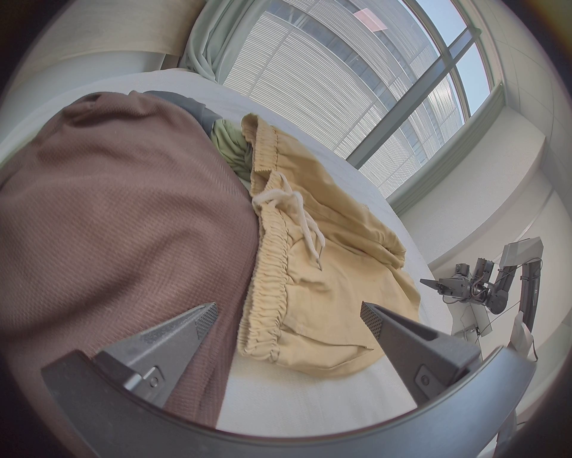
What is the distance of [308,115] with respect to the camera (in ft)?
3.39

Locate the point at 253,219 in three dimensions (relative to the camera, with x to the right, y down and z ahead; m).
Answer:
(-0.029, -0.008, 0.140)

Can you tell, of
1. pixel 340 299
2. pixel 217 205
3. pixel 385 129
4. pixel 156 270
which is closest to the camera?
pixel 156 270

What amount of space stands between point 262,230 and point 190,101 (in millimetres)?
239

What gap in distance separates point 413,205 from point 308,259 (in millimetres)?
2323

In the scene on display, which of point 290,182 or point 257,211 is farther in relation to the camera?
point 290,182

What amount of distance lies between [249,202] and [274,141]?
0.10 meters

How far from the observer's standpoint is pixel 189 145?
0.14 m

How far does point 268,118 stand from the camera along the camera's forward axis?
1.884 ft

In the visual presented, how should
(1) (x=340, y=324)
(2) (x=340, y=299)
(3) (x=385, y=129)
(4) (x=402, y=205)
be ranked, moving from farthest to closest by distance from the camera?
1. (4) (x=402, y=205)
2. (3) (x=385, y=129)
3. (2) (x=340, y=299)
4. (1) (x=340, y=324)

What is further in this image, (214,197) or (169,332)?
(214,197)

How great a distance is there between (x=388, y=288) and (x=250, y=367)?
265 mm

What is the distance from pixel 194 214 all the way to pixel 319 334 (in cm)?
14.0

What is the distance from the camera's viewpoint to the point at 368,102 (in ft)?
3.04

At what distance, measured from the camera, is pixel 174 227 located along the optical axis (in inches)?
3.30

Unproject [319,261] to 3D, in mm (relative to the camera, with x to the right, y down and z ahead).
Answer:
(39, 37, 174)

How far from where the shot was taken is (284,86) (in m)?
0.85

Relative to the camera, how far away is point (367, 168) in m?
1.45

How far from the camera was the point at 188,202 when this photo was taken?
9.6 cm

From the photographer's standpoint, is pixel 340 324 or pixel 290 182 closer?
pixel 340 324

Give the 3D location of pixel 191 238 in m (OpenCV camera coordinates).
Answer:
(-0.061, 0.006, 0.090)

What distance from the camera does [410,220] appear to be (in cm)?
170.3

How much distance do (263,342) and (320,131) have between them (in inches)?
55.06
